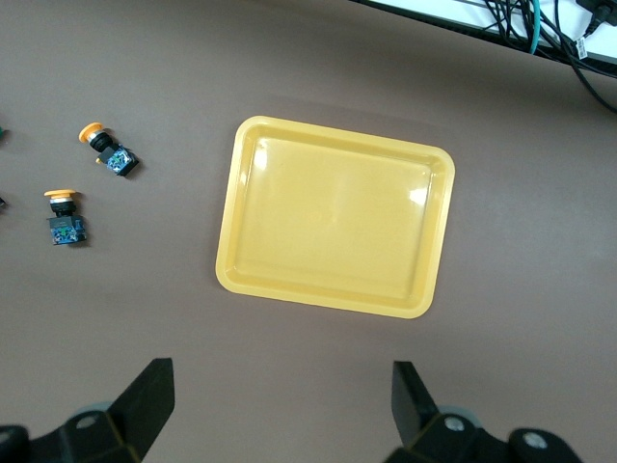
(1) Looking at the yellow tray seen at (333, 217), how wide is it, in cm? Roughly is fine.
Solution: About 34 cm, judging by the image.
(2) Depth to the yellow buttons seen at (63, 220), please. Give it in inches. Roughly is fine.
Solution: Approximately 21 in.
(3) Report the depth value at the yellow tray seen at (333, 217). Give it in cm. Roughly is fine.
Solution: About 59 cm from the camera.
